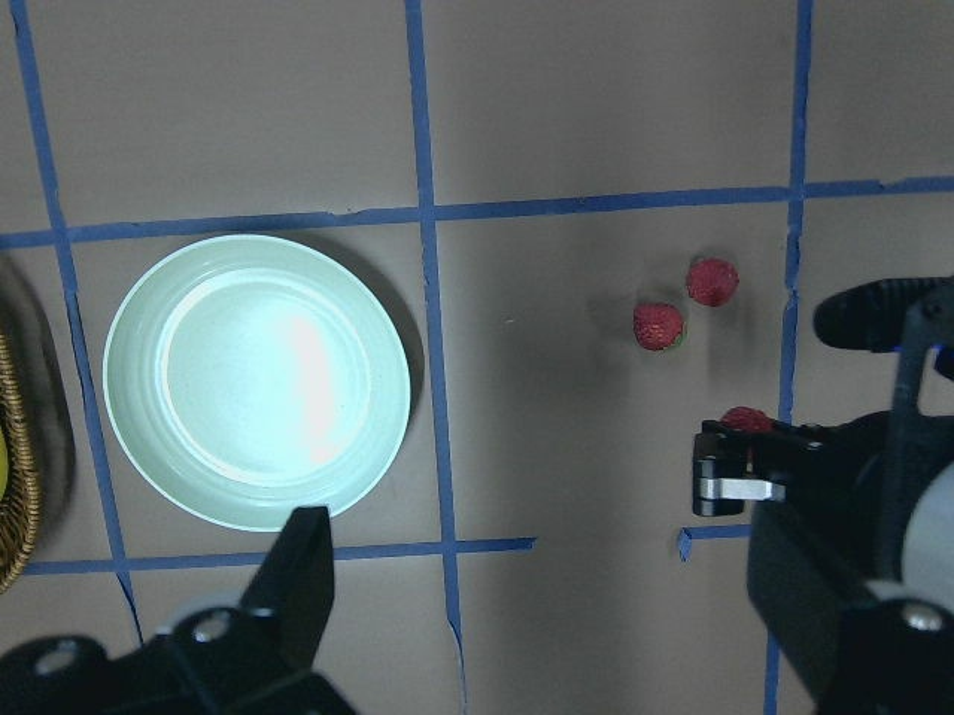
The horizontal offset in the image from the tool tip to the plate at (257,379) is 6.9 in left.
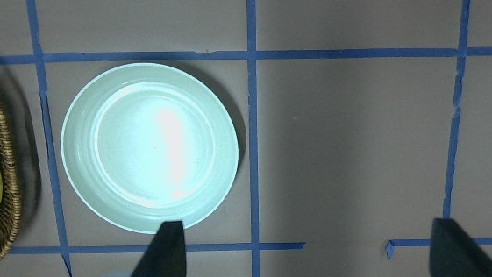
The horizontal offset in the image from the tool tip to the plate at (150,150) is 6.6 in left.
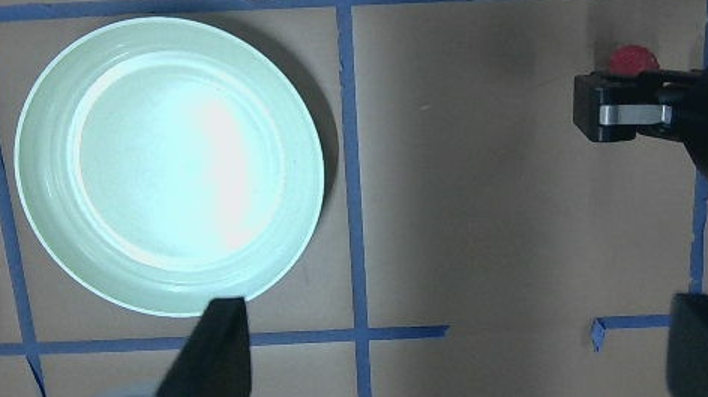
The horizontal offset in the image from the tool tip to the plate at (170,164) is 6.9 in left.
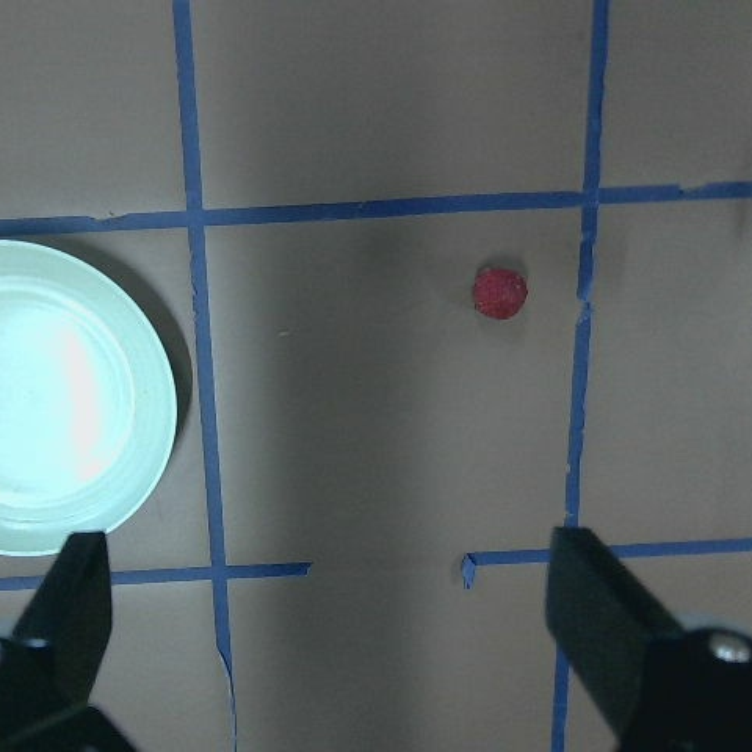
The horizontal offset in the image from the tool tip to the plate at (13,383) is 7.2 in left.
